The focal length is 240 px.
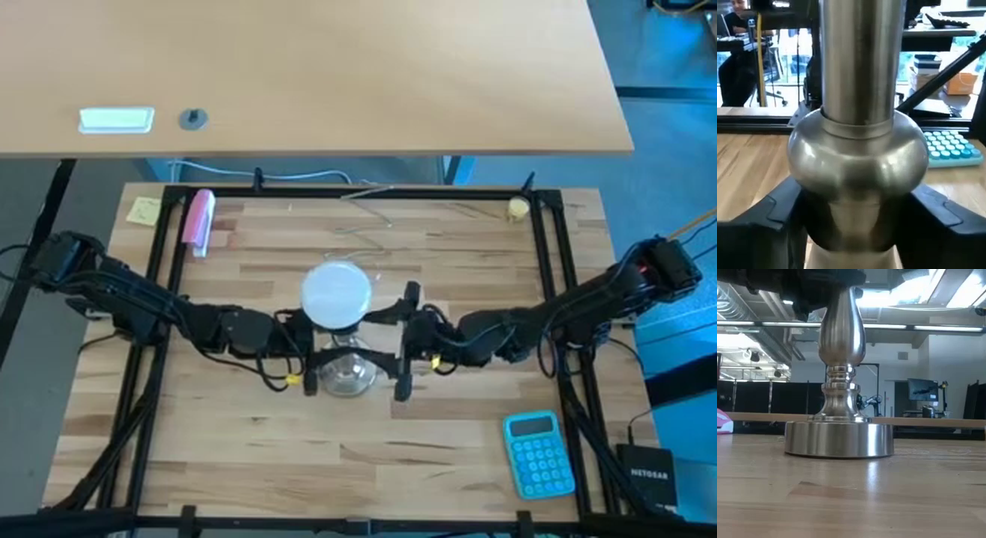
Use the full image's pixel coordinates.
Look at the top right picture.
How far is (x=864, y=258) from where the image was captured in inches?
3.11

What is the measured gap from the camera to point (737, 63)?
207.7 centimetres

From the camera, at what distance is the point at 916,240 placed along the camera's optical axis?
0.07 m

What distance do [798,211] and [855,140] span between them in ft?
0.09

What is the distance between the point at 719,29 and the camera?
1.76 metres

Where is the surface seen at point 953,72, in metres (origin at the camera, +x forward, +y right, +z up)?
(0.553, 0.218, 0.135)

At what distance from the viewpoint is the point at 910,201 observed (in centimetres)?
7.7

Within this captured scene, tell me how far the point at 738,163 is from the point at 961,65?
1.691ft

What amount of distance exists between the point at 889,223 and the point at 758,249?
1.76 inches

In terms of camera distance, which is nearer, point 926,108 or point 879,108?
point 879,108

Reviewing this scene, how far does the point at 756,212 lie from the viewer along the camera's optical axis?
0.205ft

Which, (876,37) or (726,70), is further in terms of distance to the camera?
(726,70)

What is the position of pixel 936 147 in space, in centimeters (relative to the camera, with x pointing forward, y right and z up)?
(50.8, 16.7, -2.5)

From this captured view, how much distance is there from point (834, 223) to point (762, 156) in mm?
477

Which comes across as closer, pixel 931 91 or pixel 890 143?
pixel 890 143

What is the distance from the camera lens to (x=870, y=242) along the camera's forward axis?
0.250 feet

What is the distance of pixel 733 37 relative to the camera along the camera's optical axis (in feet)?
5.46
